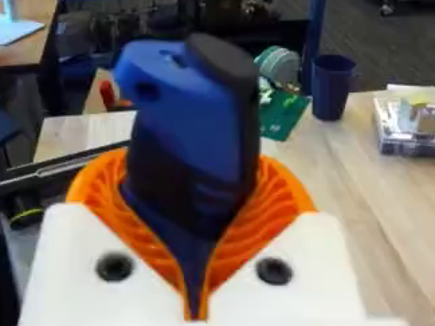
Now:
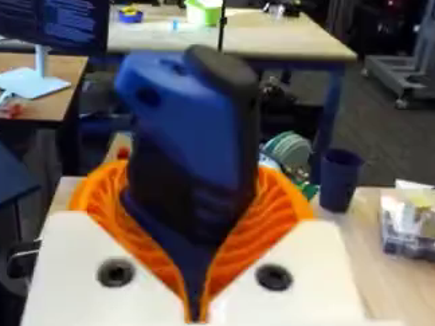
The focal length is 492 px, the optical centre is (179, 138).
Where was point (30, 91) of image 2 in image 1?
[2, 37]
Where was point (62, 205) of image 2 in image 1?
[48, 147]
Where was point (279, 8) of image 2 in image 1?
out of view
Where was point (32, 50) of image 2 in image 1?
out of view
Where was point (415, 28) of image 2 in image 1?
out of view
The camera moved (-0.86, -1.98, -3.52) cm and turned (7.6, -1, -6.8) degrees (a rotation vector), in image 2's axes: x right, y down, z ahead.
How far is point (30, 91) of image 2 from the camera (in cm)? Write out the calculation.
Match in image 1: (2, 37)
Lens distortion: small
Without the rotation = (2, 37) rotated by (-7.6, 1, 6.8) degrees = (24, 85)
Parallax in x = 24 − 30 = -6 px, too small to triangulate
Depth by eye ≈ 163.5 cm
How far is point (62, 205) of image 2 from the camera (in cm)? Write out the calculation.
Match in image 1: (48, 147)
Lens distortion: small
Without the rotation = (48, 147) rotated by (-7.6, 1, 6.8) degrees = (52, 197)
Parallax in x = 52 − 62 = -10 px
Pixels from centre = 52 − 179 = -127 px
Depth = (focal length × move right − pixels from centre × move ahead) / parallax = (492 × (-0.86) − (-127) × (-3.52)) / (-10) = (-423.12 − 447.04) / (-10) = -870.16 / (-10) = 87.0 cm
